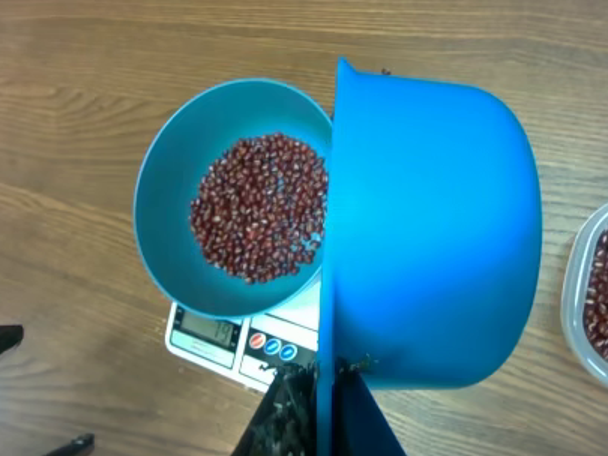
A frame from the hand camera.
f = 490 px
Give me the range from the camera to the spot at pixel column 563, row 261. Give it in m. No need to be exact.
0.34 m
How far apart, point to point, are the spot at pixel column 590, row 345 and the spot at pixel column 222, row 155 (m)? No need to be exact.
0.29 m
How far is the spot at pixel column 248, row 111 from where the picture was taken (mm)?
373 mm
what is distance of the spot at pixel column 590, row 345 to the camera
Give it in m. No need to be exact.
0.27 m
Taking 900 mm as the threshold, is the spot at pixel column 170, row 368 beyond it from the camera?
no
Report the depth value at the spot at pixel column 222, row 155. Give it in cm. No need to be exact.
40 cm
